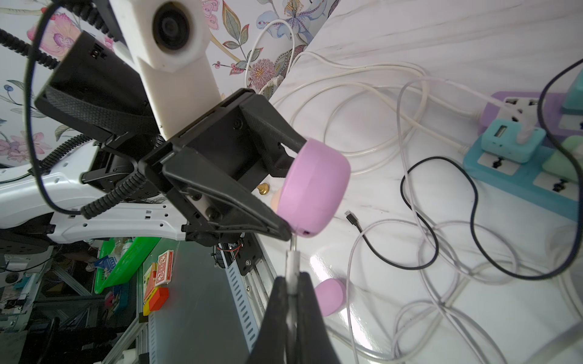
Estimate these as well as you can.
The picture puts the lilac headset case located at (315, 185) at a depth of 0.091 m.
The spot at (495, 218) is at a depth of 0.247 m.
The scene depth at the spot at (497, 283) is 0.226 m.
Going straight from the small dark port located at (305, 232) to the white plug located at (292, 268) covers 0.017 m.
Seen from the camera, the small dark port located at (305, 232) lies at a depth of 0.100 m.
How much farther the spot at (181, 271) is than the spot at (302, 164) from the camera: 0.541 m.
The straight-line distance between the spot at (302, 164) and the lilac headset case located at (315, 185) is 0.011 m.
